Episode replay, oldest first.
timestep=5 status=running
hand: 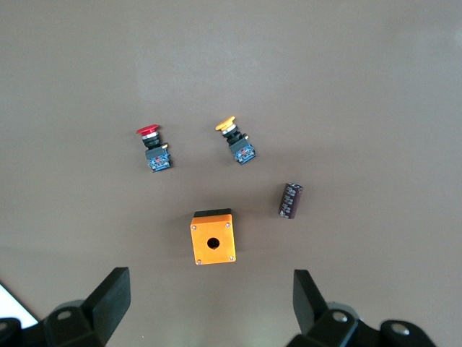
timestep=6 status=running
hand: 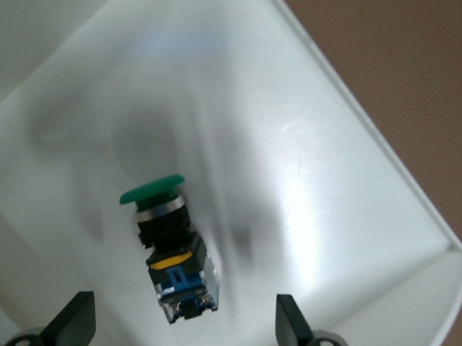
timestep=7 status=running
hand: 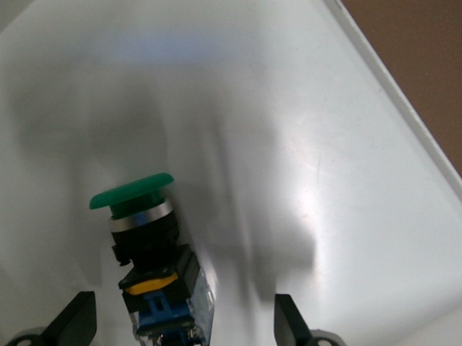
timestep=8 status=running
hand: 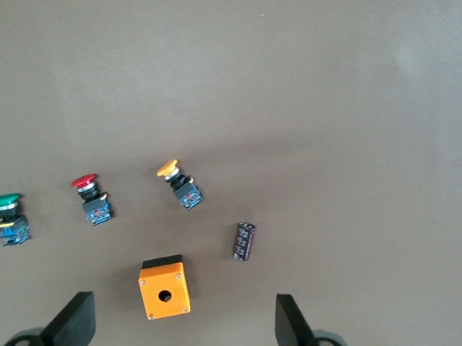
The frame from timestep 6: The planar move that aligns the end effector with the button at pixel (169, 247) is 11 mm left and 26 mm up.
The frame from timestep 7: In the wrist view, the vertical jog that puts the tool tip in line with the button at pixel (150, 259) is 31 mm up.
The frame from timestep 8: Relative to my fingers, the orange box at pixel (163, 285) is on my left.
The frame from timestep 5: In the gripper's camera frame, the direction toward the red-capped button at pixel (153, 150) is up.
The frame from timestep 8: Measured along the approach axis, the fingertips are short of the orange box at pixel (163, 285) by 322 mm.
